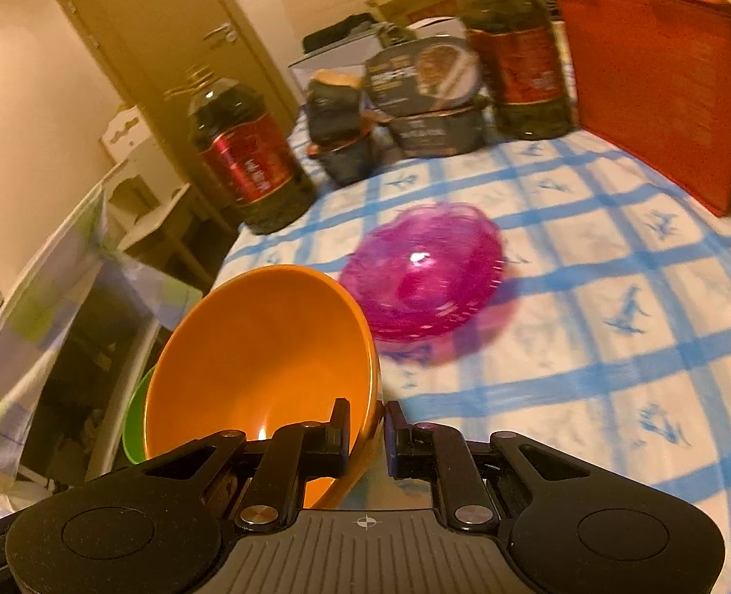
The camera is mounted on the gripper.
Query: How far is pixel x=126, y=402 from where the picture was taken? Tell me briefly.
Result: Around 76.5 centimetres.
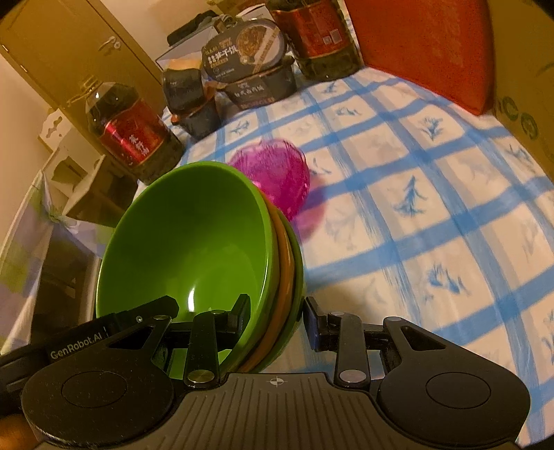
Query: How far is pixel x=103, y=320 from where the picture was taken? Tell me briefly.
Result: Around 10.7 centimetres.
